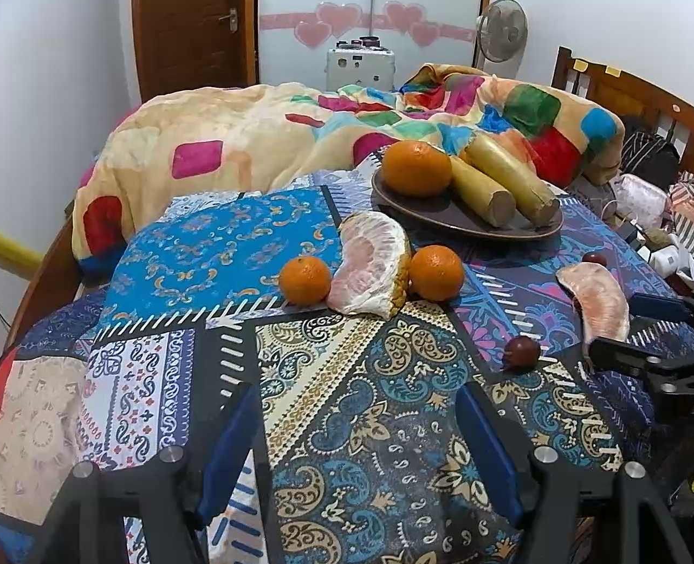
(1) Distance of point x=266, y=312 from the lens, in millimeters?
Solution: 208
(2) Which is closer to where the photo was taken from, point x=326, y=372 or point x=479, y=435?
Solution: point x=479, y=435
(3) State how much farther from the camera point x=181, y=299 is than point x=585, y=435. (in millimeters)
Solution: 90
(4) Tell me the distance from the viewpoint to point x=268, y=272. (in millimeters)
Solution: 241
